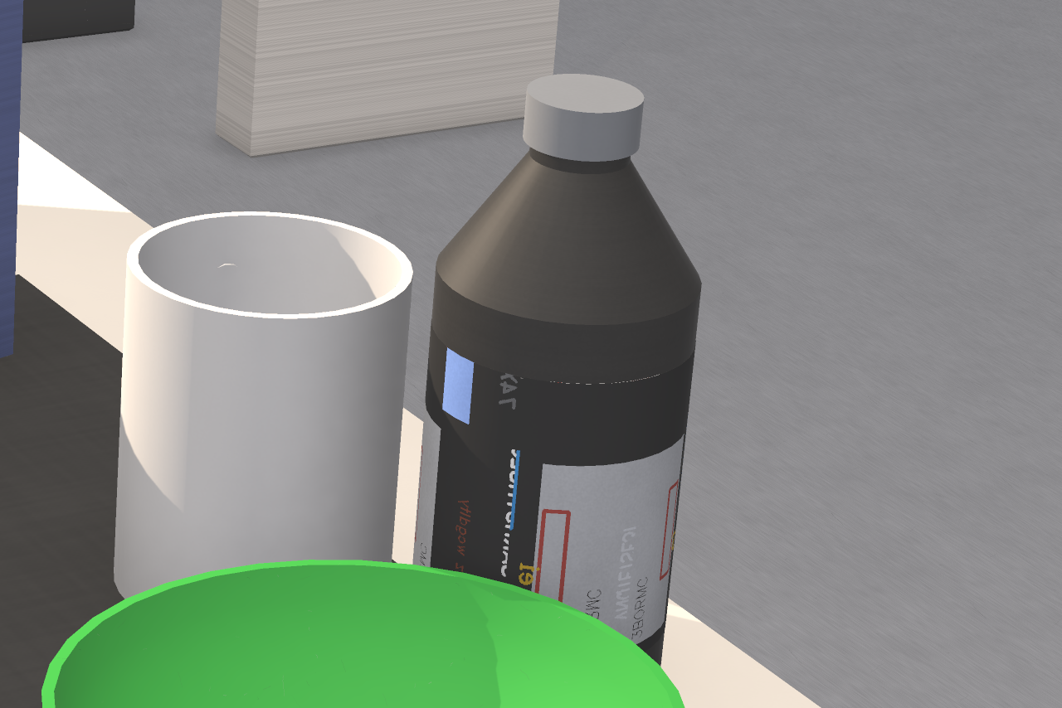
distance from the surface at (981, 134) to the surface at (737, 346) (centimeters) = 72
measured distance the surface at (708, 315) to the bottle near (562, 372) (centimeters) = 257
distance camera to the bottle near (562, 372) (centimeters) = 94
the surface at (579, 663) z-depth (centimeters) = 94
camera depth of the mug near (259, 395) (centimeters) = 98
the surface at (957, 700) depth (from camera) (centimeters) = 283
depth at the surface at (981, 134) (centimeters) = 405
